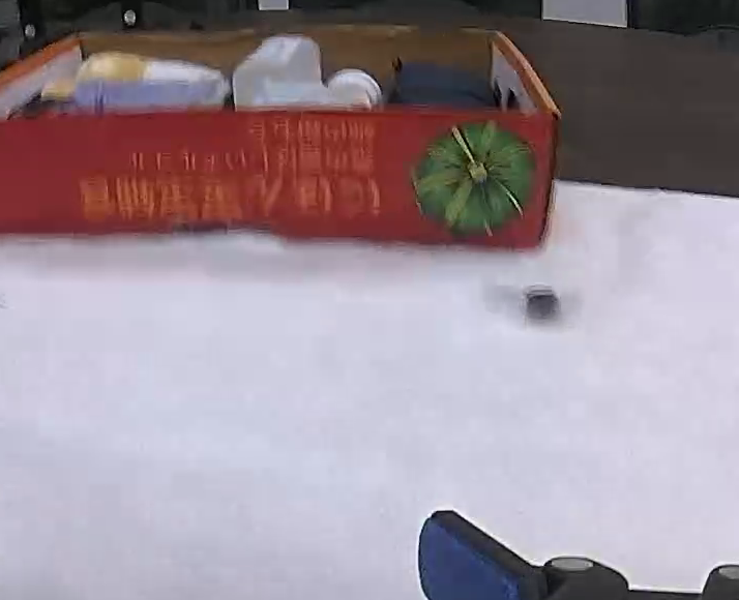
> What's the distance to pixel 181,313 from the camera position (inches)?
About 12.9 in.
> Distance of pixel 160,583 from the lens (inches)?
Looks like 8.2 in.
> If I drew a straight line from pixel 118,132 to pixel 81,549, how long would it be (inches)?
8.4 in
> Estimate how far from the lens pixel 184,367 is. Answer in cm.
Around 29.5 cm.
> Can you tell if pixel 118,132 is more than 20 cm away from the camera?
yes
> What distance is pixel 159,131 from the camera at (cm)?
I'd estimate 35.2 cm.
